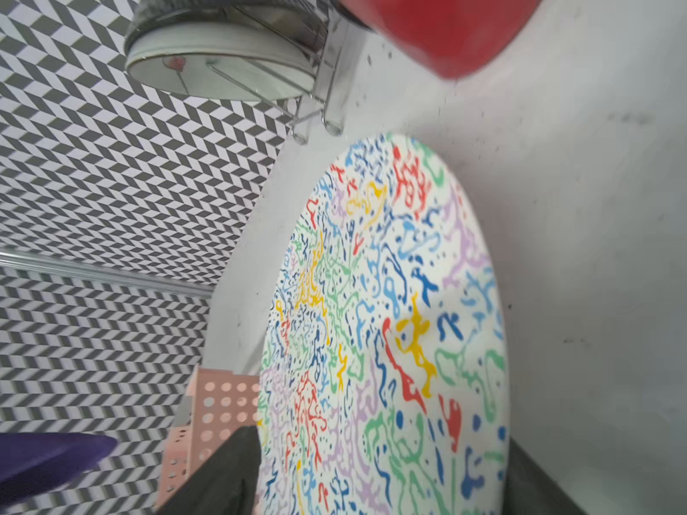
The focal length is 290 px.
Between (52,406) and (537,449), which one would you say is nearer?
(537,449)

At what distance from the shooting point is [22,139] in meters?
0.482

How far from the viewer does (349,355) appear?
0.470 ft

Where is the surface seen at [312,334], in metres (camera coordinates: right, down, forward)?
(-0.020, 0.047, 0.187)

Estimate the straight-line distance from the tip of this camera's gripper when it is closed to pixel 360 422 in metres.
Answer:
0.033

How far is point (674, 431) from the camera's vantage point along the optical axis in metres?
0.083

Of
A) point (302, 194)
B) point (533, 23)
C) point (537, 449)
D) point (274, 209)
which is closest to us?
point (537, 449)

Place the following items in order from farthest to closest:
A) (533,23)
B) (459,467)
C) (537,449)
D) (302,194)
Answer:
(302,194), (533,23), (537,449), (459,467)

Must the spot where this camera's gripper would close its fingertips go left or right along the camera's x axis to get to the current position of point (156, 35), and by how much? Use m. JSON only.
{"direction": "left", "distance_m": 0.145}

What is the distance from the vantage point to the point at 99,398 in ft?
2.143

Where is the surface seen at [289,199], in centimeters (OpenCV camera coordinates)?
(-7.6, -7.6, 41.2)

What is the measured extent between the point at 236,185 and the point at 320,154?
13.37 inches

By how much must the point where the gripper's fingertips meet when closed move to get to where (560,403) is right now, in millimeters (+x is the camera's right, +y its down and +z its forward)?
(81, -3, 12)

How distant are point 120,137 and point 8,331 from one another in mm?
506

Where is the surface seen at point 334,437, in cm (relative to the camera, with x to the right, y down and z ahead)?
(-0.5, 8.4, 14.1)

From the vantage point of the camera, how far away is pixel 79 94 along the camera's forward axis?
44.1 cm

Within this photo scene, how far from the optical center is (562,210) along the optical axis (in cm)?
11.7

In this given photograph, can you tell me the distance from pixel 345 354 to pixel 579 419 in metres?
0.095

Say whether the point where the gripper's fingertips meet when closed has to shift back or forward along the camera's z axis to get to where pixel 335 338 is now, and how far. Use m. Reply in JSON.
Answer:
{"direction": "forward", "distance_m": 0.066}

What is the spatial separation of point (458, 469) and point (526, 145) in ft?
0.428

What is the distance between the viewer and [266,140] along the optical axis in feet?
1.753

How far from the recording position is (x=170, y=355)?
2.507 ft

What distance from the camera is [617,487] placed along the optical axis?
8.9 cm

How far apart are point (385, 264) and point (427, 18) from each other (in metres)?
0.111

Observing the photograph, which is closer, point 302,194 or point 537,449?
point 537,449
